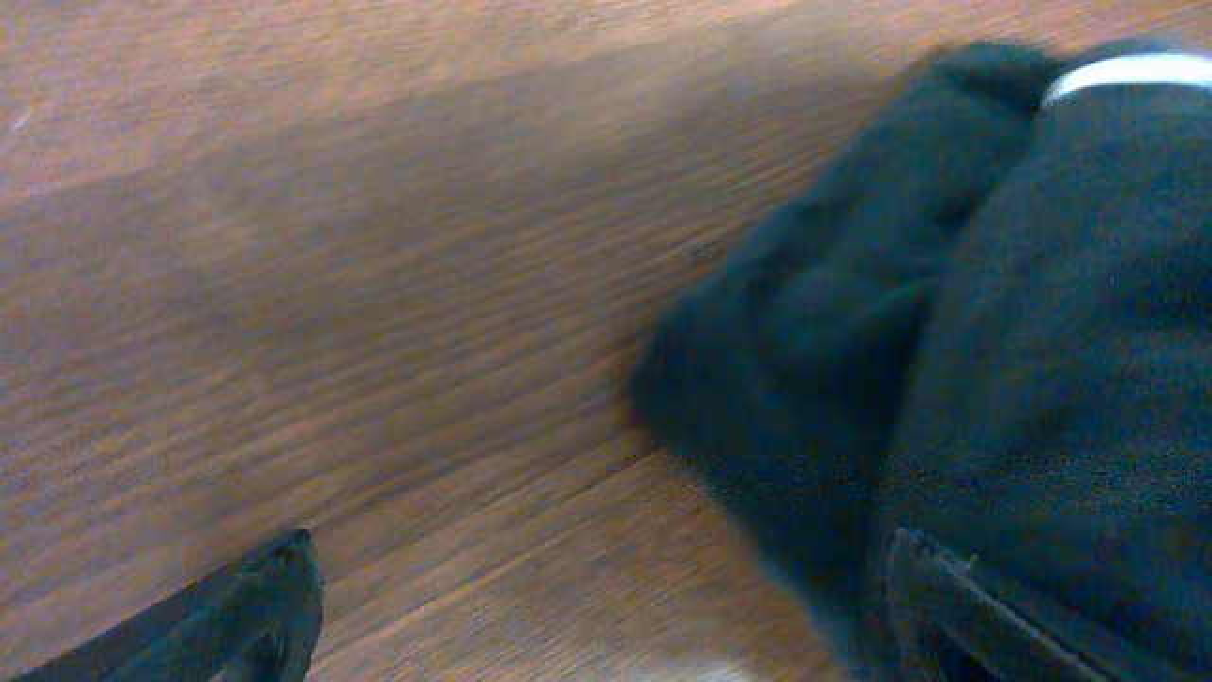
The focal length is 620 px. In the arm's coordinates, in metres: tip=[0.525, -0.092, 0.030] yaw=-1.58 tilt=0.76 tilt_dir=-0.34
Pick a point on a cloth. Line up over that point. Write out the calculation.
Cloth: pixel (928, 368)
Where the gripper would land: (547, 542)
Offset right in the picture ≈ 0.059 m
Offset up in the picture ≈ 0.033 m
Picture right, in the arm's axes = (cos(yaw), sin(yaw)) = (cos(-1.58), sin(-1.58)) = (-0.009, -1.000)
Picture up, in the arm's axes = (-sin(yaw), cos(yaw)) = (1.000, -0.009)
Move = offset right × picture right + offset up × picture up = 0.059 × (-0.009, -1.000) + 0.033 × (1.000, -0.009) = (0.032, -0.059) m
New position = tip + move = (0.525, -0.092) + (0.032, -0.059) = (0.557, -0.151) m
Length of the move = √(0.032² + (-0.059)²) = 0.067 m
Lined up before moving (within 0.02 m)? 0.067 ≥ 0.02, so no
